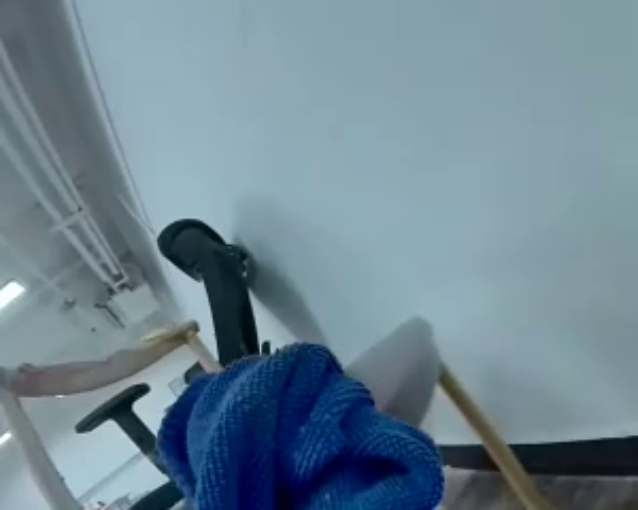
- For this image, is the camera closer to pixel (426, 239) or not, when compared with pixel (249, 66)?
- yes
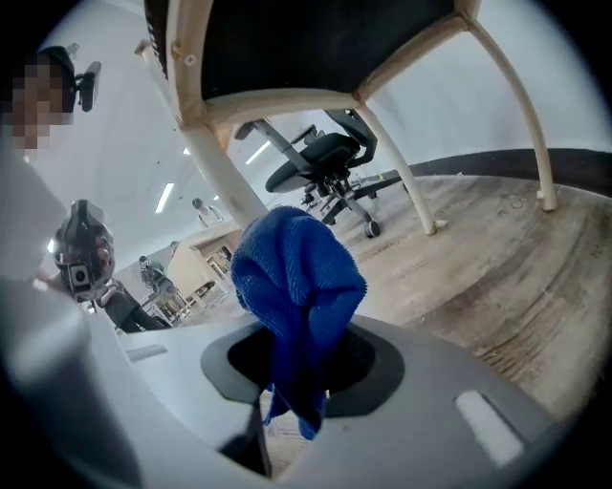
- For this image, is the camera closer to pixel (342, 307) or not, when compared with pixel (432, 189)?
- yes
